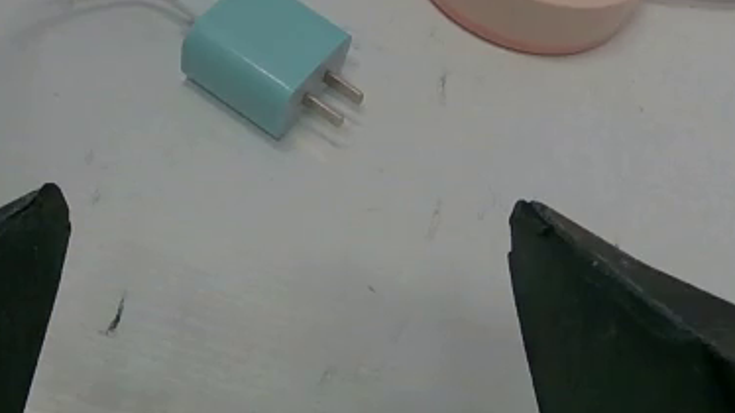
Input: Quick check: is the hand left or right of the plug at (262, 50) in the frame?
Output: right
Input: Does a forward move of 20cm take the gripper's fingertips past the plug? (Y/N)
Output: Y.
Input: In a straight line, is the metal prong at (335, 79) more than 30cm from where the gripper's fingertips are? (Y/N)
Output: N.
